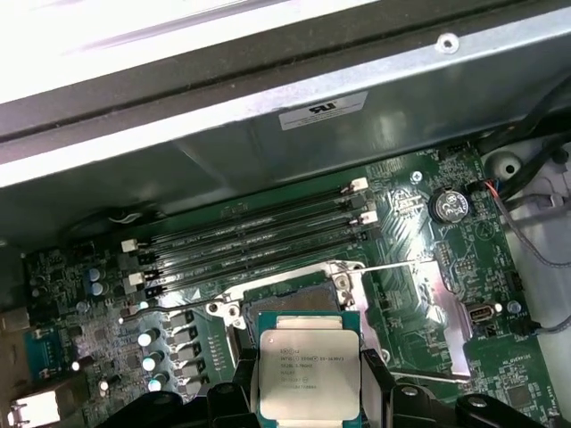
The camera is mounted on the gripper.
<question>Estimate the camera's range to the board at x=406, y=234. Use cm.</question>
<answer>approx. 22.4 centimeters</answer>
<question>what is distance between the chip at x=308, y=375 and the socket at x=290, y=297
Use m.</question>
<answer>approx. 0.074 meters</answer>
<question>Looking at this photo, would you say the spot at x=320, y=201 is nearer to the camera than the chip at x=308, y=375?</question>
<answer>no</answer>
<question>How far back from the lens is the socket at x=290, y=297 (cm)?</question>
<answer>approx. 22.1 centimeters</answer>
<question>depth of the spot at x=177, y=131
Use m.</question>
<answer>approx. 0.079 meters</answer>
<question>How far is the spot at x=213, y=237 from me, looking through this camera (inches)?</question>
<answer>approx. 8.9 inches</answer>
